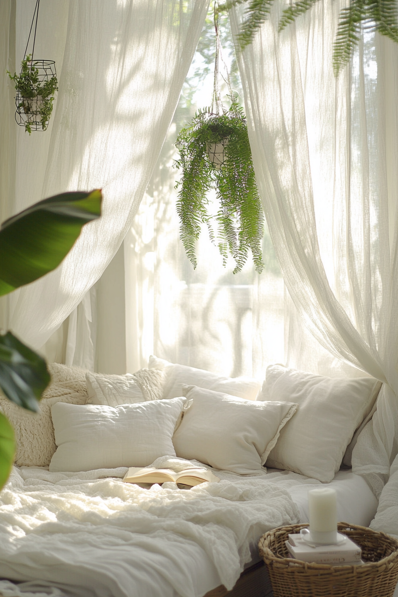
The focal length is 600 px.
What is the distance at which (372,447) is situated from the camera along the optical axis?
2.50 m

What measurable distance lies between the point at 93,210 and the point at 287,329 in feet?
6.63

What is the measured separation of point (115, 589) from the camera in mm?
1500

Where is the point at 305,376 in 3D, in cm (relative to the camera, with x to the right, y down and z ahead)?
(50, 36, 280)

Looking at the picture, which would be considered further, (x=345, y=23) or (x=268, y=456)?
(x=268, y=456)

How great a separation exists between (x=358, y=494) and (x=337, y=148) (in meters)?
1.40

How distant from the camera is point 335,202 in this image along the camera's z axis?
2.52 m

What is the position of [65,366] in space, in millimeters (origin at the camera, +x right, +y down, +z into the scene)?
(-686, 348, 3104)

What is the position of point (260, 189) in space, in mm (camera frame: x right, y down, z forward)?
(259, -463, 2550)

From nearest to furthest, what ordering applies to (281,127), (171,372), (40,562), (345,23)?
(345,23) → (40,562) → (281,127) → (171,372)

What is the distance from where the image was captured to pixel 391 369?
2442mm

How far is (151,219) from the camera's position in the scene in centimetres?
347

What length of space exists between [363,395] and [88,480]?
3.95ft

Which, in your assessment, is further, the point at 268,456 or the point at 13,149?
the point at 13,149

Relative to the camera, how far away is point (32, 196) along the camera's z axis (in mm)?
2900

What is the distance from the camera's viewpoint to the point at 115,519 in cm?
188

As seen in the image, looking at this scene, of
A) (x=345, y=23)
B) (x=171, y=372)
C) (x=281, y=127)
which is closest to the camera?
(x=345, y=23)

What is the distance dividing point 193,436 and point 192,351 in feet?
2.43

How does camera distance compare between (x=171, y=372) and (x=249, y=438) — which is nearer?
(x=249, y=438)

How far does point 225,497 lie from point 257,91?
1.59 m

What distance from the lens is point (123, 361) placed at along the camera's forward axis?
3624 millimetres

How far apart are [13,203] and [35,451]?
126 centimetres

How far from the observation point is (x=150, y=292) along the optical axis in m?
3.53
